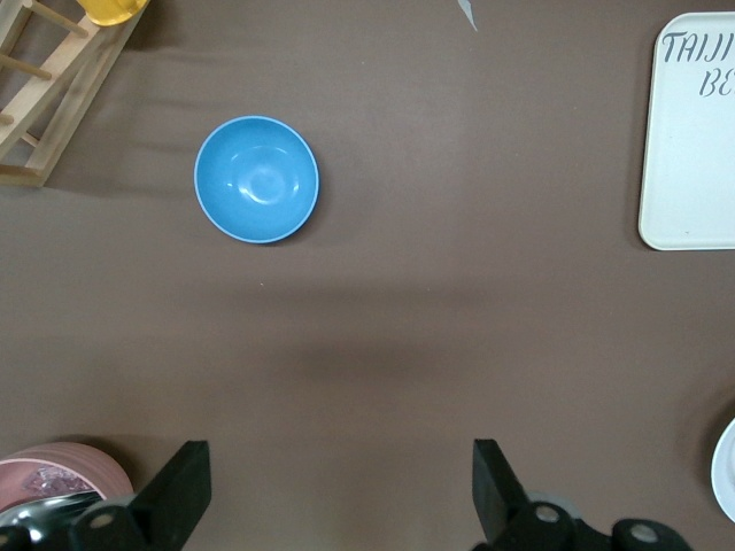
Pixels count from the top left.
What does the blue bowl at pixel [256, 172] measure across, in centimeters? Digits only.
13.5
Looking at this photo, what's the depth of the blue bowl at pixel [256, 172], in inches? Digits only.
20.4
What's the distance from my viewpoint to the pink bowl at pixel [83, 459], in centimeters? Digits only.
54.1
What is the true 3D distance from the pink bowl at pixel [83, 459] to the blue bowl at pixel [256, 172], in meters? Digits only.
0.411
